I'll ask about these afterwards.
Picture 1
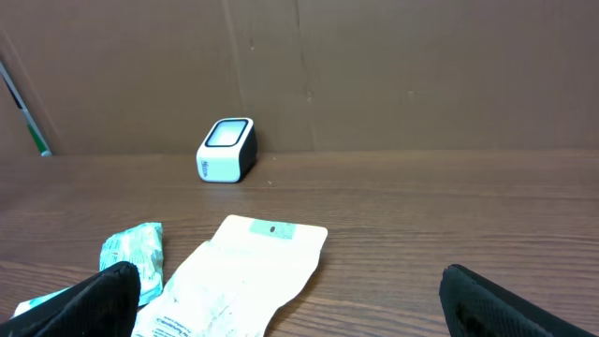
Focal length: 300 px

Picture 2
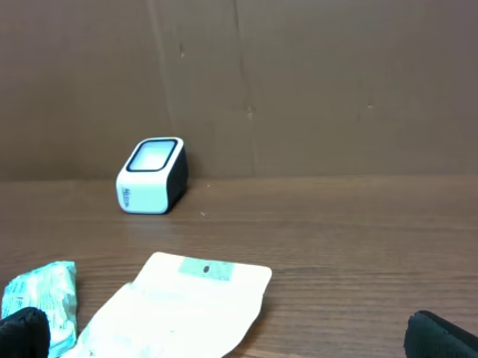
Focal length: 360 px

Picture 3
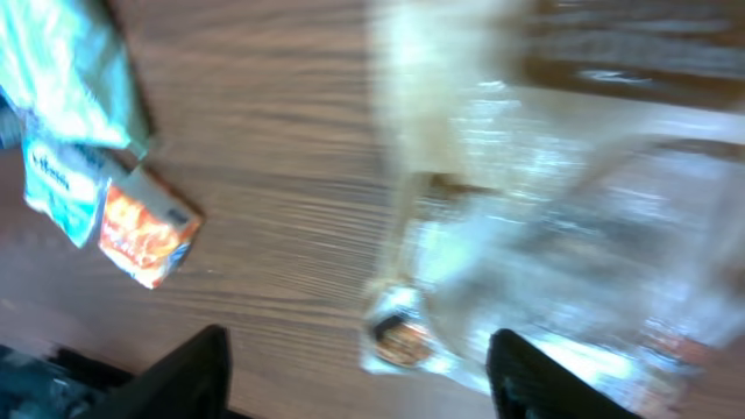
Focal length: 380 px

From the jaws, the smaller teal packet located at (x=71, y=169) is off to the left as seen in the photo.
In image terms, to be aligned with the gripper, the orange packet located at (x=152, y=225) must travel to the right.
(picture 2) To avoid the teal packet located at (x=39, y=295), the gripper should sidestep right.
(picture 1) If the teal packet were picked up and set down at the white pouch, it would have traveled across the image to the right.
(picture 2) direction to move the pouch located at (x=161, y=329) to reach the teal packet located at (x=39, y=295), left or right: left
